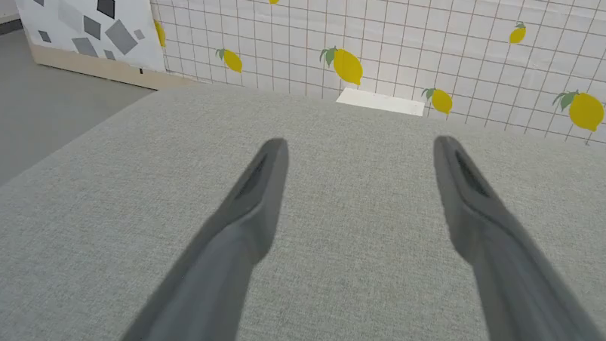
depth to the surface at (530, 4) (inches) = 27.5
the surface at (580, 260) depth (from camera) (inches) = 9.9
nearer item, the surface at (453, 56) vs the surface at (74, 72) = surface at (453, 56)
